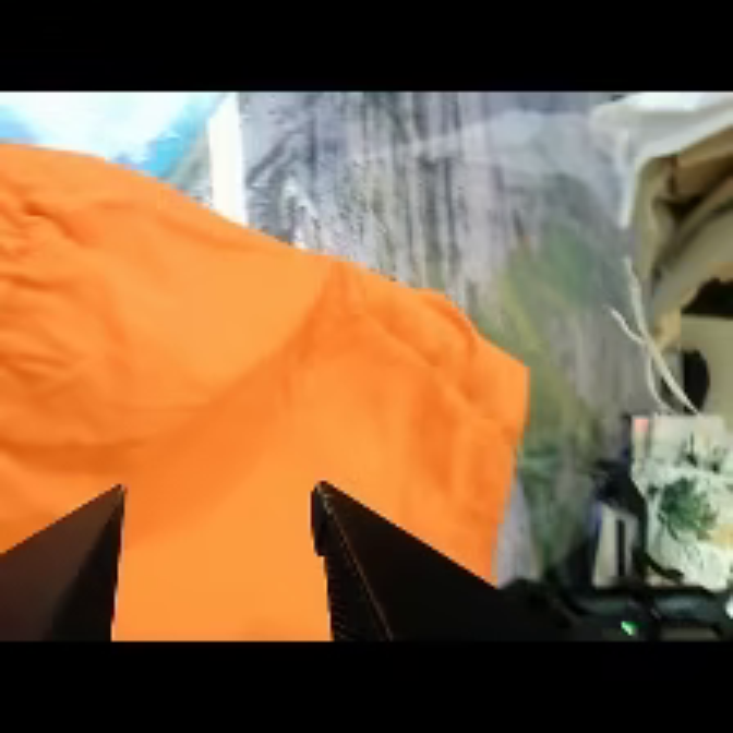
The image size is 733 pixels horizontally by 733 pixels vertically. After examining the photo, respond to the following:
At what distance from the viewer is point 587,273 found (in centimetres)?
73.9

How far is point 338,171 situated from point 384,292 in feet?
0.279

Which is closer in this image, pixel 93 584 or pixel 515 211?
pixel 93 584

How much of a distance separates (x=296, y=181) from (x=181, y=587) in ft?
0.821

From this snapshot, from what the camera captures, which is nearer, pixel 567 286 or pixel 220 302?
pixel 220 302

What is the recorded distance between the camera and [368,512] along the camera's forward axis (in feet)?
0.483

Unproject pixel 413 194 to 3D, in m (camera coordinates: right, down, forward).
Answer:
(0.053, -0.133, 0.566)

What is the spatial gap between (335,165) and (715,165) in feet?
1.166

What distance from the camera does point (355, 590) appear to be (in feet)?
0.436

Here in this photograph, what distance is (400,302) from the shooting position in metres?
0.516

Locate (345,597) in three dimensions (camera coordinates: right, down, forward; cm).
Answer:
(0.1, 3.9, 14.0)

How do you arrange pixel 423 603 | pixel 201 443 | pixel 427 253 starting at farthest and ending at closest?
pixel 427 253
pixel 201 443
pixel 423 603

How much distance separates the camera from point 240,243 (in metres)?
0.432

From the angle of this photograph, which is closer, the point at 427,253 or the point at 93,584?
the point at 93,584

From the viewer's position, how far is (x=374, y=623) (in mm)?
123

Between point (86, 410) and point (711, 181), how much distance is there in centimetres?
57.4

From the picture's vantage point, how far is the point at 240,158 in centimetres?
45.4

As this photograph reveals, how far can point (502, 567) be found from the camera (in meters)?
0.660

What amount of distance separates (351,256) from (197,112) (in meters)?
0.142

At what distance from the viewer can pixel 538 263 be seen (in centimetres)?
68.0

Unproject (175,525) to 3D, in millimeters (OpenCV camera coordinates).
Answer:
(-82, 73, 393)

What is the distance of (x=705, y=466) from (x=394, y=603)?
67.2 cm

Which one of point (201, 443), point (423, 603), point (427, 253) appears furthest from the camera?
point (427, 253)
